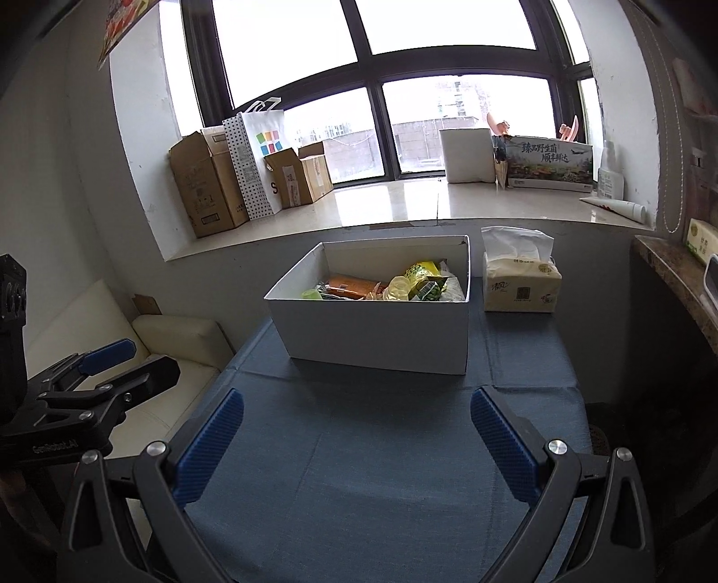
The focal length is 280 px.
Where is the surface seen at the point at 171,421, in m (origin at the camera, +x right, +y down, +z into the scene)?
(-0.607, 0.370, 0.716)

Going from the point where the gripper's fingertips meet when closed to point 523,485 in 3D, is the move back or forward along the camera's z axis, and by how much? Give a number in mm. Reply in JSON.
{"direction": "back", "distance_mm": 69}

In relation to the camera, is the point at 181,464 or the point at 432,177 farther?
the point at 432,177

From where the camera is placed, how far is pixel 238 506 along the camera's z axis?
24.9 cm

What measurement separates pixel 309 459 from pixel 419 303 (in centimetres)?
22.8

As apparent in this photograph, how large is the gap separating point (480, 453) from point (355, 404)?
0.18 m

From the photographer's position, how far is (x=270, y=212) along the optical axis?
89.7cm

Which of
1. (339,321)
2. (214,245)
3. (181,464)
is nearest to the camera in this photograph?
(181,464)

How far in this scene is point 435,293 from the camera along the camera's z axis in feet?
1.15

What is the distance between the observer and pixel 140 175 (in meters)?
0.67

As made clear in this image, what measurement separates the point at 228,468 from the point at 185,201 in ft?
3.22

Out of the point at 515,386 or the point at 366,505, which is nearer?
the point at 366,505

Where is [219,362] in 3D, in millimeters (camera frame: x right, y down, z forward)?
(-504, 193, 934)

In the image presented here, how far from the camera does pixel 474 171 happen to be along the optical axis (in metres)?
0.72

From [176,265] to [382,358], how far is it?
2.713 ft

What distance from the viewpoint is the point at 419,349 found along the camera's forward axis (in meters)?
0.35

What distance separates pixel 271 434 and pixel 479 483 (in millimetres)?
267

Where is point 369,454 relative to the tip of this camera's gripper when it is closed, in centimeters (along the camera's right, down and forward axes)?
(1.7, 13.0, 16.0)

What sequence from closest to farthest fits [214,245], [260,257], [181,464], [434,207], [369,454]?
[181,464] → [369,454] → [434,207] → [260,257] → [214,245]

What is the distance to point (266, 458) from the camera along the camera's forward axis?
0.31 meters

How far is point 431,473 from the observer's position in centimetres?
25.1

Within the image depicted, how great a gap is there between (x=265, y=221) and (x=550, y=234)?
800mm

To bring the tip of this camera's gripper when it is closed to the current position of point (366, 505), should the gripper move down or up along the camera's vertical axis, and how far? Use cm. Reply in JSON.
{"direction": "down", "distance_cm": 16.8}

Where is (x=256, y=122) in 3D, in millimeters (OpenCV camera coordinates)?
(-346, -667, 768)

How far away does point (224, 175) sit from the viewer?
0.79 meters

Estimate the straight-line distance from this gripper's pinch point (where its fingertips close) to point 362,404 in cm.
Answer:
24.1

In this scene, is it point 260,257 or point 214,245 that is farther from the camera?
point 214,245
